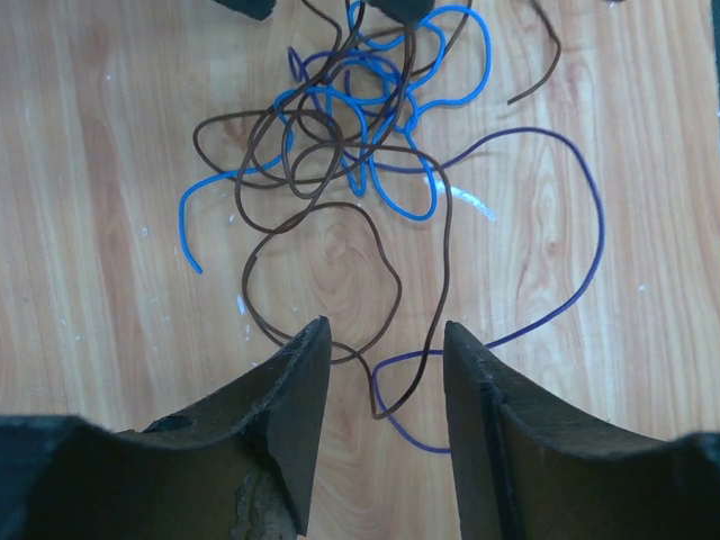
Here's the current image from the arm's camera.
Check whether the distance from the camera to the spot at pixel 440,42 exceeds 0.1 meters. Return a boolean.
True
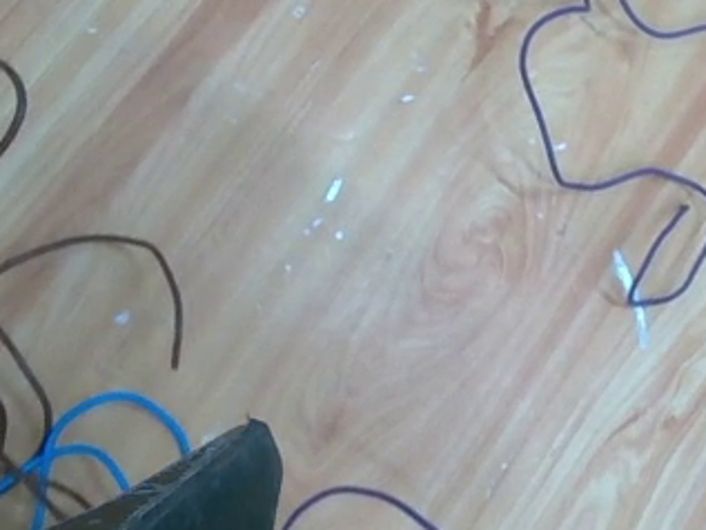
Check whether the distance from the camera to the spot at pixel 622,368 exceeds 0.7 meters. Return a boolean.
False
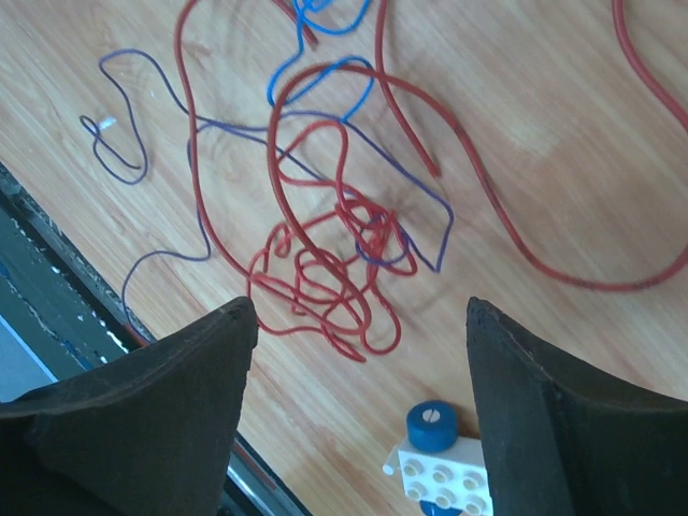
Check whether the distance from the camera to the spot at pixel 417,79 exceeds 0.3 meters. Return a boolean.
False
